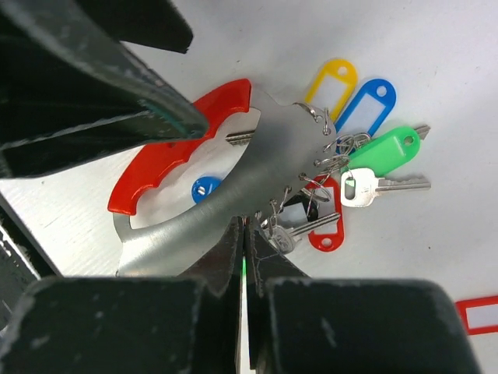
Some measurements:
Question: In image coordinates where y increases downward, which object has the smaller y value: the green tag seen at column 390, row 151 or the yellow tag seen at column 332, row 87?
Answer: the yellow tag

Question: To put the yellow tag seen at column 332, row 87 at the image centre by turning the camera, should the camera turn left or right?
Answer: right

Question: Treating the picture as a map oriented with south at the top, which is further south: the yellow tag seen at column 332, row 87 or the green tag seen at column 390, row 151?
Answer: the yellow tag

